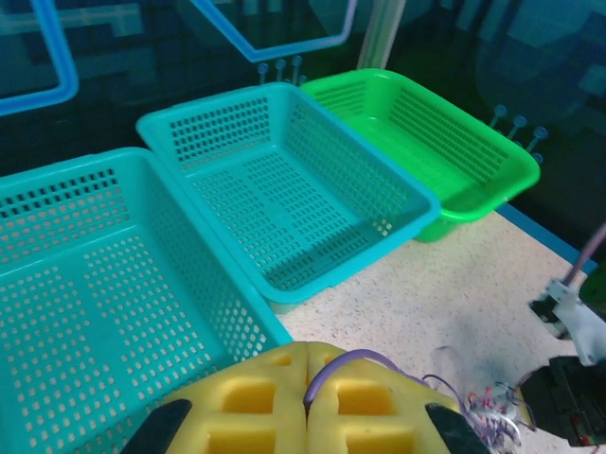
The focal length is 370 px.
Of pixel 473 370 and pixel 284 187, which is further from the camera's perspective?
pixel 284 187

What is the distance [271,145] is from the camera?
2.131 ft

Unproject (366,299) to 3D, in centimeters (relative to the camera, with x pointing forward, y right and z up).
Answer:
(47.8, 8.3, -9.5)

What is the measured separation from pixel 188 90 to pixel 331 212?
0.917ft

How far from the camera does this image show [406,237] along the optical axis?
418 mm

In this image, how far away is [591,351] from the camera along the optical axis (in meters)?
0.306

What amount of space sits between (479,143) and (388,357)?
0.422m

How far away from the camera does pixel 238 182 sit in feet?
1.917

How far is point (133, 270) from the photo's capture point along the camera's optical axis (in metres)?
0.452

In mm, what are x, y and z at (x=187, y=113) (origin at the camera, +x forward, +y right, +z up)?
(530, -166, 164)

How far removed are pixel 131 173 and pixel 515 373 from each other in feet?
1.729

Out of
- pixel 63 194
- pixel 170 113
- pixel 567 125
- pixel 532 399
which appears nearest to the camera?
pixel 532 399

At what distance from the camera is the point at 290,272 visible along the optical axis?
0.486m

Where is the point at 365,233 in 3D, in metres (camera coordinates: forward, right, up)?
(0.545, 0.093, -0.010)

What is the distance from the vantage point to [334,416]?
5.9 centimetres

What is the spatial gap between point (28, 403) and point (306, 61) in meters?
0.617

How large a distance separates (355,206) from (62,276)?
1.303 feet

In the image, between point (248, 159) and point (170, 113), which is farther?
point (248, 159)

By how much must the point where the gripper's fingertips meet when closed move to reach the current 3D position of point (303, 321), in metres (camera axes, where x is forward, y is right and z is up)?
(0.351, -0.001, -0.080)

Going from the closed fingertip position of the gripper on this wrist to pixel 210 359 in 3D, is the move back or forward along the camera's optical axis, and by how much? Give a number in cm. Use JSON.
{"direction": "forward", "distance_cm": 30.1}

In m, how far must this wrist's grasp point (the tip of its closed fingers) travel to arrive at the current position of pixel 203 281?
0.326

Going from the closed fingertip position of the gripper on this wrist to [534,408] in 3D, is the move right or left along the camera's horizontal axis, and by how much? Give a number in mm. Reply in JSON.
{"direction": "right", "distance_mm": 216}

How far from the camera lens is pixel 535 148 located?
1.972 feet

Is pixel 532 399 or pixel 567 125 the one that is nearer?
pixel 532 399

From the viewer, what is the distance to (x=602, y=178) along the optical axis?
0.547 m

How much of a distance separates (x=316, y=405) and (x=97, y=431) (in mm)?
367

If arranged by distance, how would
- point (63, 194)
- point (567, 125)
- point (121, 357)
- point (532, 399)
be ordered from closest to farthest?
point (532, 399) → point (121, 357) → point (63, 194) → point (567, 125)
